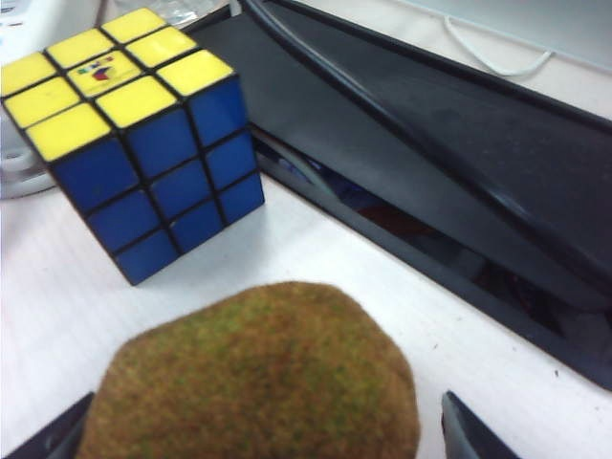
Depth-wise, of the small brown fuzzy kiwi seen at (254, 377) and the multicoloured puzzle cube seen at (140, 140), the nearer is the small brown fuzzy kiwi.
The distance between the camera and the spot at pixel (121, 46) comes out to 0.136 m.
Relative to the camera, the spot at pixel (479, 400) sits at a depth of 0.120 m.
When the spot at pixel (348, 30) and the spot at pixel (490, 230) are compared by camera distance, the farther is the spot at pixel (348, 30).
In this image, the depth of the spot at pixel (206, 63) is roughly 0.127 m.
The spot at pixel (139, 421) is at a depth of 0.073 m.
